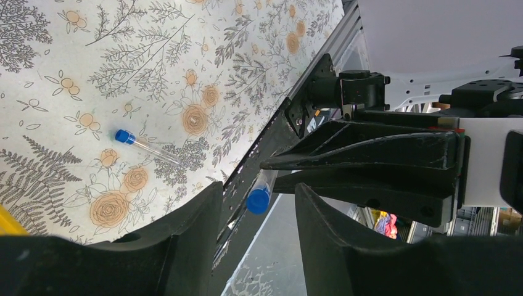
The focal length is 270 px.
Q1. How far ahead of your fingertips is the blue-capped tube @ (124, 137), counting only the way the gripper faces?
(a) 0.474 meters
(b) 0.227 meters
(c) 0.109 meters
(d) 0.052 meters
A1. c

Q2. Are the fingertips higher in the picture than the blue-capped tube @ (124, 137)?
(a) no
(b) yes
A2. a

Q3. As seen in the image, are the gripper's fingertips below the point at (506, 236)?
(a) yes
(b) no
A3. b

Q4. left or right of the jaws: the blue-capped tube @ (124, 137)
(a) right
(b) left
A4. b

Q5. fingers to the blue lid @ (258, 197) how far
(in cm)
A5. 1.0 centimeters

